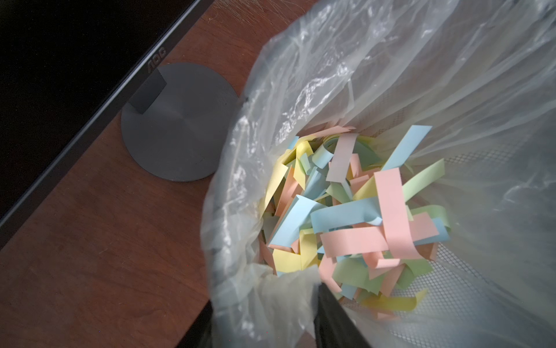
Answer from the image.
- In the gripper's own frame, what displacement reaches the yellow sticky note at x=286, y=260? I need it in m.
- Right by 0.012m, then down by 0.072m, then forward by 0.078m.
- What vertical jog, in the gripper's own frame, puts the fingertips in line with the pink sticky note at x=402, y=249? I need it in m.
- Down by 0.034m.
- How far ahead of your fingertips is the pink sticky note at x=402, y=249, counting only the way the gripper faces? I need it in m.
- 0.054m.
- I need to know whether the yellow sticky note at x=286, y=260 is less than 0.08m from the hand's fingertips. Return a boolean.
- False
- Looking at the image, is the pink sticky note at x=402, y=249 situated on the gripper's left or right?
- Right.
